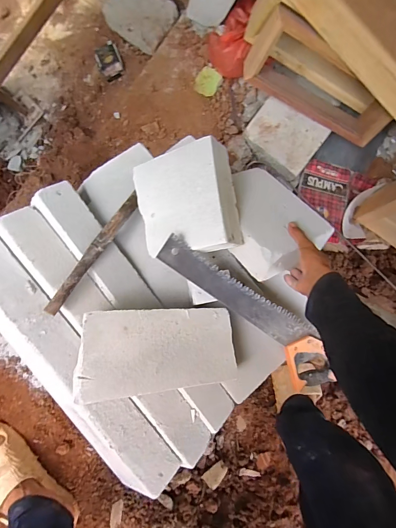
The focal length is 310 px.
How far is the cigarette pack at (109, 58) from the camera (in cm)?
103.9
